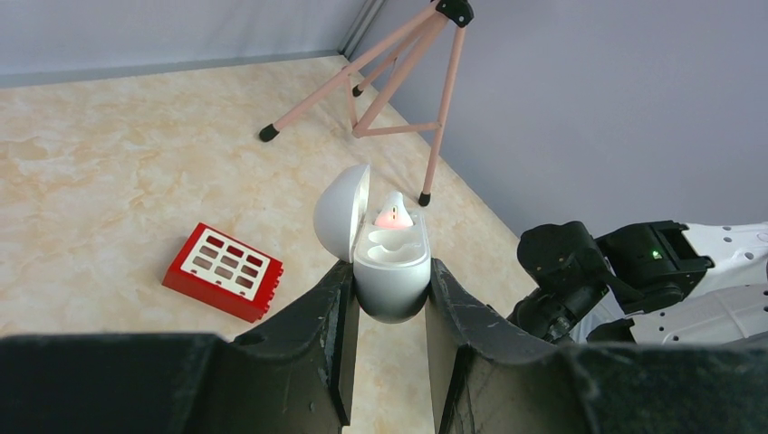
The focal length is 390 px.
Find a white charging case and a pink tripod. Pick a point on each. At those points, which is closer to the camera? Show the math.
White charging case: pixel (388, 253), depth ≈ 11.9 cm
Pink tripod: pixel (422, 29), depth ≈ 56.5 cm
Depths: 11.9 < 56.5
Answer: white charging case
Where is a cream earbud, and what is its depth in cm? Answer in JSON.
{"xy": [393, 219], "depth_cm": 13.3}
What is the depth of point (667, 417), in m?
0.031
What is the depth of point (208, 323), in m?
0.382
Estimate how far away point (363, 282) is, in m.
0.116
